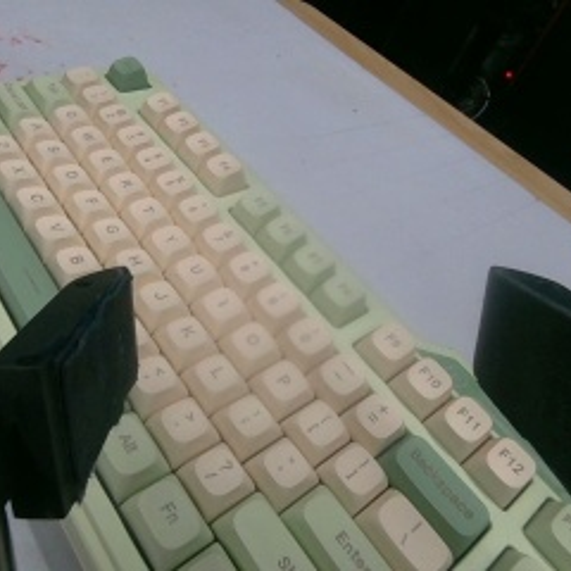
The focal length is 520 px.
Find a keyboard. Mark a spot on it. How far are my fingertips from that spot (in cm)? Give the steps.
Where the fingertips would meet: pixel (306, 315), depth ≈ 11.2 cm
Keyboard: pixel (312, 448), depth ≈ 16.6 cm
Forward = object depth − fingertip depth = 16.6 − 11.2 = 5.4 cm
Right of the fingertips ≈ 0.6 cm
Down from the fingertips ≈ 4.6 cm
Straight-line distance = √(forward² + right² + down²) = √(5.4² + 0.6² + 4.6²) = 7.1 cm
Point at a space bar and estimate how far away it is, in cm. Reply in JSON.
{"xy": [22, 281], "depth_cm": 18.1}
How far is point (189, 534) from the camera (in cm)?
13.9
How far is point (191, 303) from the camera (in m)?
0.197
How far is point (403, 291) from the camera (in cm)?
28.0
